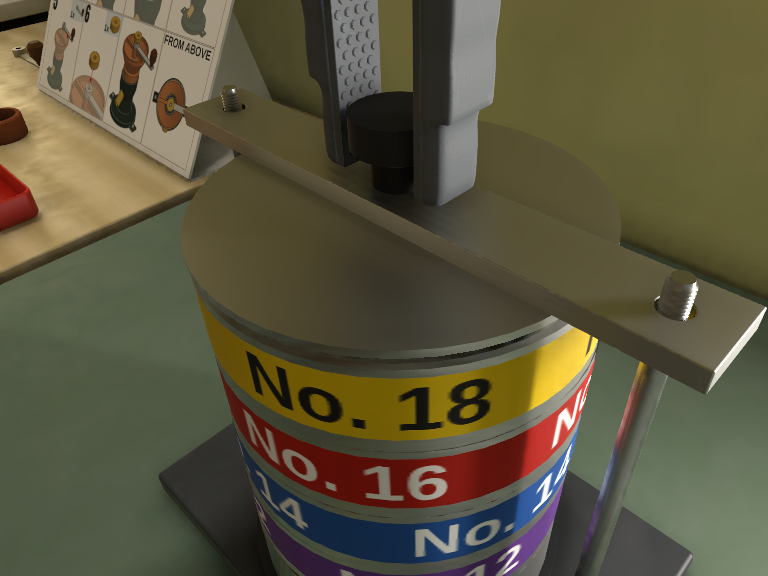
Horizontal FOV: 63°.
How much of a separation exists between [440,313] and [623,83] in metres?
0.411

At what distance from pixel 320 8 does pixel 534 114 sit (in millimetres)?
427

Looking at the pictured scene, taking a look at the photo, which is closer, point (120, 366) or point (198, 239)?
point (198, 239)

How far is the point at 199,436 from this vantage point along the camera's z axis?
1.356 ft

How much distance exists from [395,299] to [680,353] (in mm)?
76

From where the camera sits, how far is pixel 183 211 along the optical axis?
0.638 meters

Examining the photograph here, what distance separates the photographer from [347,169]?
0.227 meters

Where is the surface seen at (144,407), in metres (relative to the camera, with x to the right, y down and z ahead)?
(-0.166, 0.083, 0.435)

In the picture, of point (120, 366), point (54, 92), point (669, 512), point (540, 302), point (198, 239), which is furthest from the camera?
point (54, 92)

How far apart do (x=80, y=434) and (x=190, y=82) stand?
411 millimetres

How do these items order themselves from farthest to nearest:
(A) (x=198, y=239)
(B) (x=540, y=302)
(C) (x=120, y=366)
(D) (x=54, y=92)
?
(D) (x=54, y=92) → (C) (x=120, y=366) → (A) (x=198, y=239) → (B) (x=540, y=302)

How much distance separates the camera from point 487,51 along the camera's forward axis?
174mm

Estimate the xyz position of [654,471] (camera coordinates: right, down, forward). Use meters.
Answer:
(0.164, 0.111, 0.379)

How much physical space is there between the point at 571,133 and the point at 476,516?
42.7 cm

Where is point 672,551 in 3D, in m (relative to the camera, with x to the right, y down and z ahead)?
(0.149, 0.136, 0.323)

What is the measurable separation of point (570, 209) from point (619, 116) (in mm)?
351

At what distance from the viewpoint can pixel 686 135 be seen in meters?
0.488

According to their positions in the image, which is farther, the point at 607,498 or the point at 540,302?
the point at 607,498

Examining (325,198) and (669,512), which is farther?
(669,512)

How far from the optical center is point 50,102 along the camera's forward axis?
2.905ft

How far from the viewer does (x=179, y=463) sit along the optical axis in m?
0.378

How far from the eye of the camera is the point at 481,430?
0.191 meters

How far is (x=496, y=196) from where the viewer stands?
0.209 m
